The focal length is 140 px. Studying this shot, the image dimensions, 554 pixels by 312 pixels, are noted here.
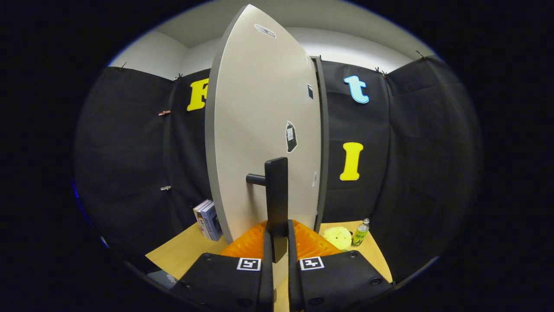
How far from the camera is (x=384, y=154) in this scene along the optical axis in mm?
794

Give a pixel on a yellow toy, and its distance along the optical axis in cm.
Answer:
(338,237), 53.5 cm

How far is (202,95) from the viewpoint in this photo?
80.0 centimetres

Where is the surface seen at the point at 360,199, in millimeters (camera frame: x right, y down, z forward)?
(578, 318, 879)

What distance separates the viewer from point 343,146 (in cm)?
82.3

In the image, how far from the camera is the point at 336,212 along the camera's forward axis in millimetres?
916

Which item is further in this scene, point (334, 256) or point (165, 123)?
point (165, 123)

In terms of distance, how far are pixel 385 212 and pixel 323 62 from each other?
4.277 feet

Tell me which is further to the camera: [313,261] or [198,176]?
[198,176]

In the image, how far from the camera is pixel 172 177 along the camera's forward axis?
0.881 m

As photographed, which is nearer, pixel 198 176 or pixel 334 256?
pixel 334 256

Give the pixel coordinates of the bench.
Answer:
(182, 253)

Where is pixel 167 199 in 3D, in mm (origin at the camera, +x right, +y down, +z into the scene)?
(-910, 345, 831)

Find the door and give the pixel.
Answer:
[259, 130]

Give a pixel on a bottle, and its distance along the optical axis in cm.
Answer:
[360,232], 47.2 cm

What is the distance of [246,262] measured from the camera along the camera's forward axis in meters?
0.061

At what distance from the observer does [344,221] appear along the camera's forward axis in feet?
3.034

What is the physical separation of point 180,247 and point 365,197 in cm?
123.9

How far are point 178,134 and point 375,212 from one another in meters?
1.671

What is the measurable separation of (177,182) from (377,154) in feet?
4.905

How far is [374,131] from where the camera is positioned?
774 millimetres
